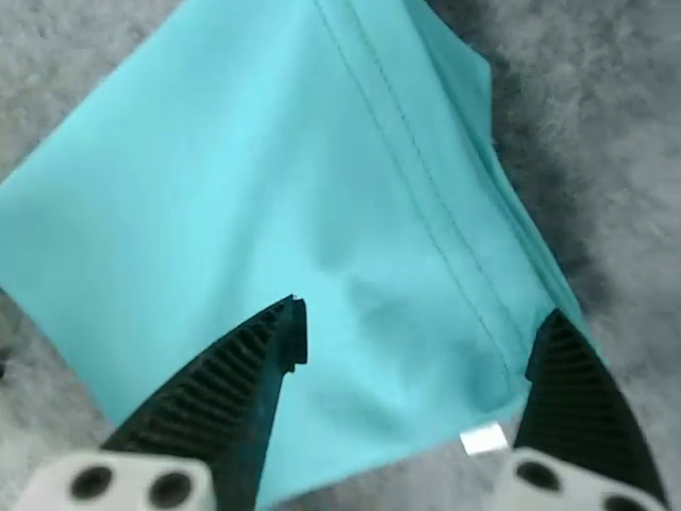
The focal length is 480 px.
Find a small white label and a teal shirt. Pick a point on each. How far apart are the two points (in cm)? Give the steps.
Small white label: pixel (483, 439), depth ~ 16.9 cm
Teal shirt: pixel (267, 191), depth ~ 15.0 cm
Difference across the image ~ 11.1 cm
Depth difference = 16.9 - 15.0 = 1.9 cm
Distance = sqrt(difference across the image**2 + depth difference**2) = sqrt(11.1**2 + 1.9**2) = 11.3 cm
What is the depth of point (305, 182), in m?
0.146
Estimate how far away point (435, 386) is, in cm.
15.8
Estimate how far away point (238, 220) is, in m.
0.156
